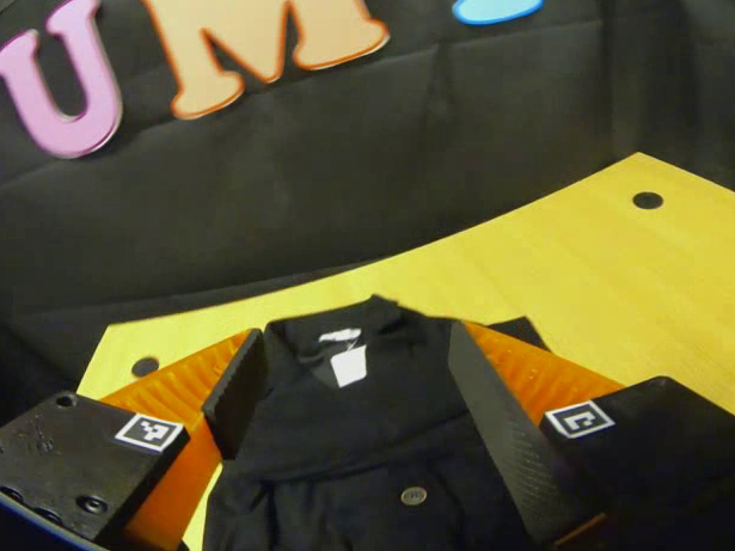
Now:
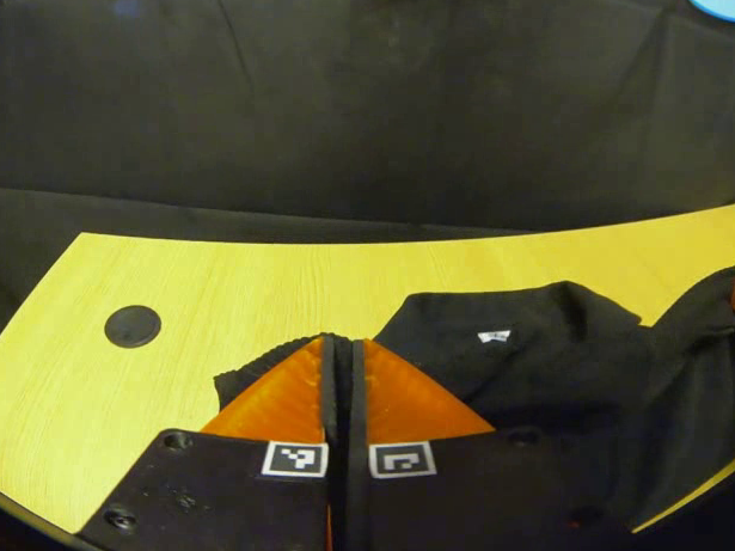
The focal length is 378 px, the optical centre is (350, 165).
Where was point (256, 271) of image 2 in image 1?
[205, 327]
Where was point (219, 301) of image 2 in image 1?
[187, 347]
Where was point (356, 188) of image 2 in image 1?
[262, 258]
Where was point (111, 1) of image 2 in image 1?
[66, 179]
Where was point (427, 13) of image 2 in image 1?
[251, 136]
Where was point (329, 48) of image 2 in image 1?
[203, 179]
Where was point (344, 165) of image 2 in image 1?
[248, 247]
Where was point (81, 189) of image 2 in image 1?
[98, 301]
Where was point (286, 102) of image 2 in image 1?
[195, 218]
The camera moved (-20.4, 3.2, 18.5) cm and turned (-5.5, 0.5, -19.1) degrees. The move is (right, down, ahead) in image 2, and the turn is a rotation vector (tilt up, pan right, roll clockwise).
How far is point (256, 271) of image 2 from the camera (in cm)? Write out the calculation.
Same point in image 1: (205, 327)
Lens distortion: too large to triangulate
Depth by eye: about 31.4 cm
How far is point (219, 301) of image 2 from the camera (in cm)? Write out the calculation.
Same point in image 1: (187, 347)
Lens distortion: too large to triangulate
Depth by eye: about 27.7 cm
